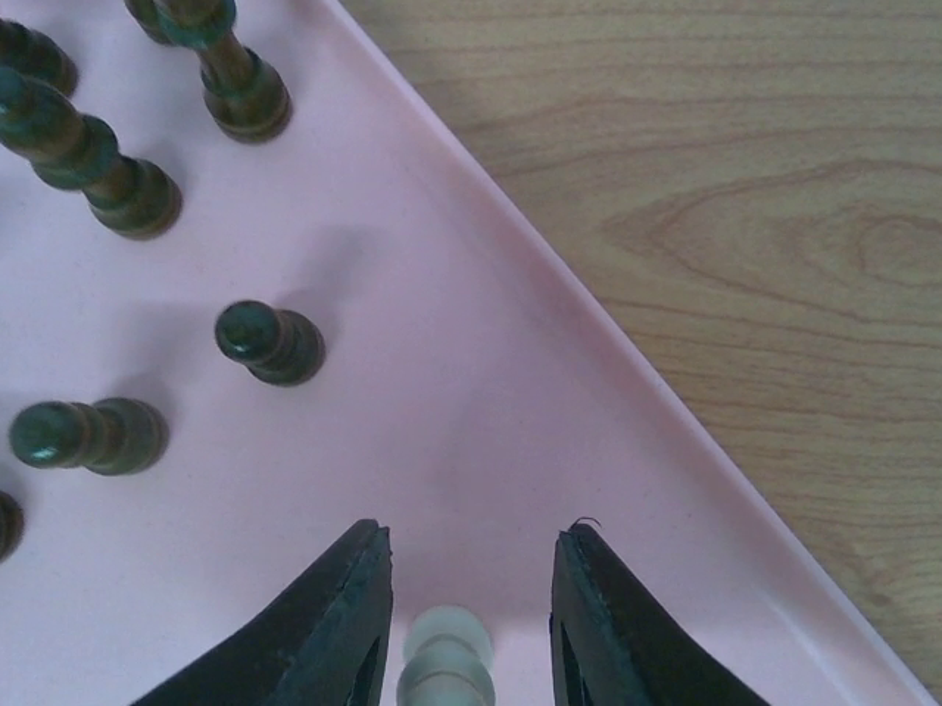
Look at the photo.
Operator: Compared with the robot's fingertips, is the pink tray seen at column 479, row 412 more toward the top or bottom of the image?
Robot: Top.
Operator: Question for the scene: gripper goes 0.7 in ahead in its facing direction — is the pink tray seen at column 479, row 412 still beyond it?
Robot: Yes.
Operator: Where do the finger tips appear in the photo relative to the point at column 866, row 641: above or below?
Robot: Above.
